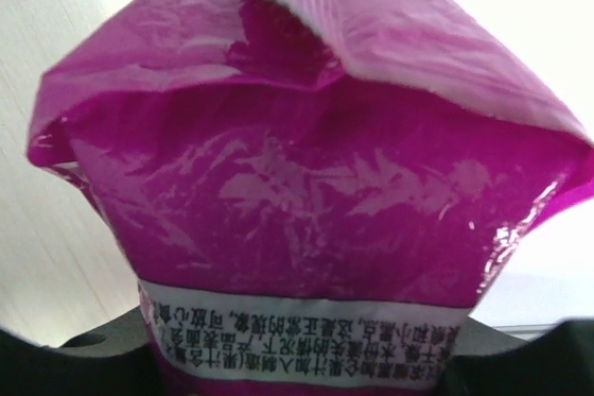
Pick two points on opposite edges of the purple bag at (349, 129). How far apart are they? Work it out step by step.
True size ~ 6.8 cm
Edge pixels: (149, 331), (466, 13)
Apparent size = sqrt((466 - 149)**2 + (331 - 13)**2) = 449 px
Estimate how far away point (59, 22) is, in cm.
20.3
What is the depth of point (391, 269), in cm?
6.2
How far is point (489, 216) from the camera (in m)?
0.061
